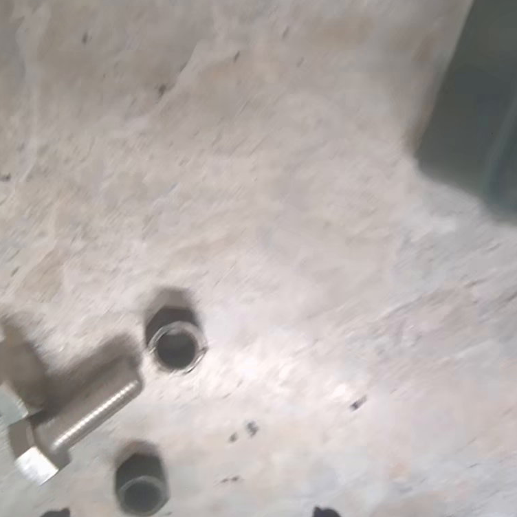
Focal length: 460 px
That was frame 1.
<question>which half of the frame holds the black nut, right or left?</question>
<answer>Left.</answer>
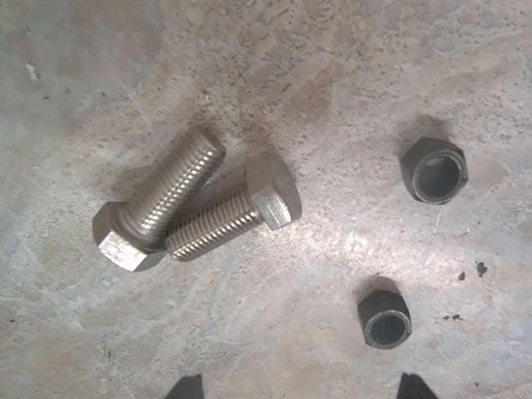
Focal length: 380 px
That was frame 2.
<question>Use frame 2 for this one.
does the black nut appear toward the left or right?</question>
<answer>Right.</answer>
